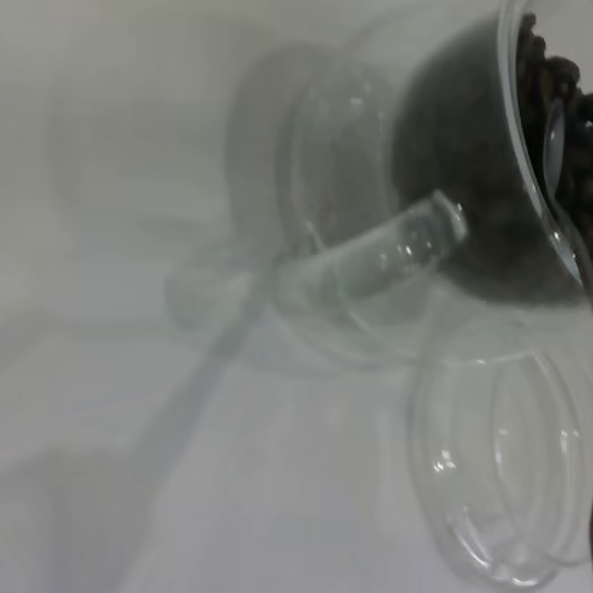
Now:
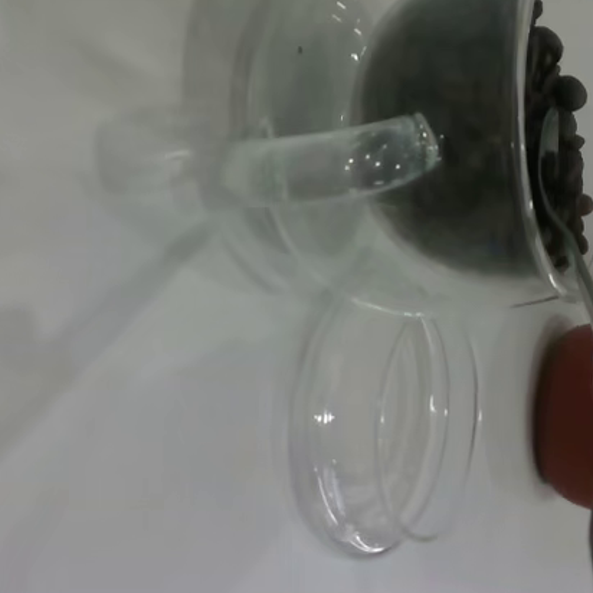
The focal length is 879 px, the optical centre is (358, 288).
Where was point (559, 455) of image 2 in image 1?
out of view
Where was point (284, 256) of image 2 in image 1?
[367, 334]
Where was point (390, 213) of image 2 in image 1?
[450, 278]
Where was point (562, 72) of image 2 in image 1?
[584, 92]
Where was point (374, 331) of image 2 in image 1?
[477, 375]
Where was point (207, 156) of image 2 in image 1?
[271, 268]
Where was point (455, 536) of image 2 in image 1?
out of view
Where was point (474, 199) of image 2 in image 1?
[510, 250]
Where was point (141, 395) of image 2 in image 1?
[263, 499]
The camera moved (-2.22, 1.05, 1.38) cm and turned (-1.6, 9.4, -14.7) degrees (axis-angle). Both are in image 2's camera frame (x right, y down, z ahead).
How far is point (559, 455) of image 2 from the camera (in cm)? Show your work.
Match in image 1: out of view, so can't triangulate
Estimated depth ~ 41.6 cm
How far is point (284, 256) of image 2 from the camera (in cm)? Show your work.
Match in image 1: (367, 334)
Lens distortion: small
Corrected for the turn = (367, 334) rotated by (1.6, -9.4, 14.7) degrees = (214, 292)
Shift in x = 214 - 284 = -70 px
Pixels from centre = 214 - 358 = -144 px
Depth = (focal length * move right - pixels from centre * move ahead) / shift = (879 * (-2.22) - (-144) * 1.38) / (-70) = (-1951.38 - (-198.72)) / (-70) = -1752.66 / (-70) = 25.0 cm
